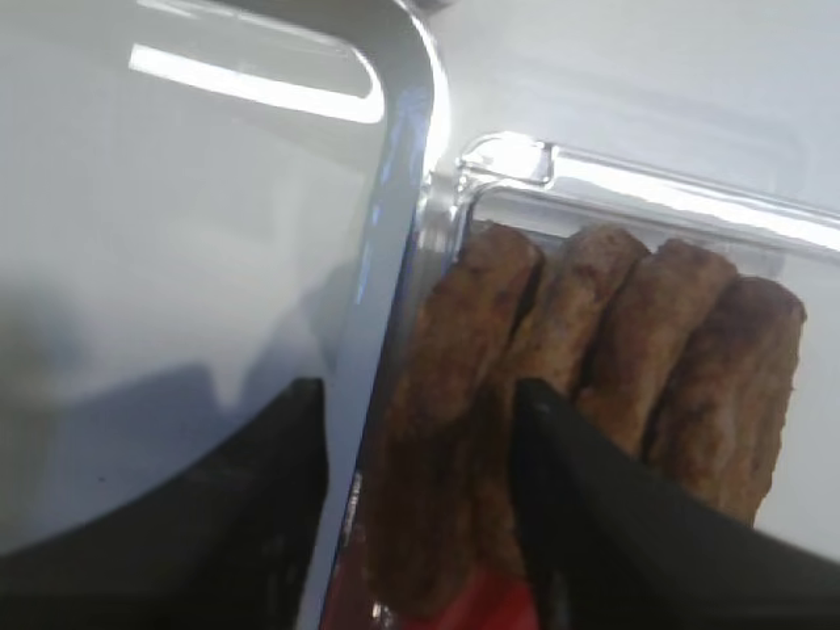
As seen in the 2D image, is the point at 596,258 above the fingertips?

Yes.

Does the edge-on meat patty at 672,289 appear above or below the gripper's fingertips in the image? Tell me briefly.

In the image, the edge-on meat patty at 672,289 is above the gripper's fingertips.

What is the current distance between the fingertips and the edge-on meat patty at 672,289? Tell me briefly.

That's about 6.5cm.

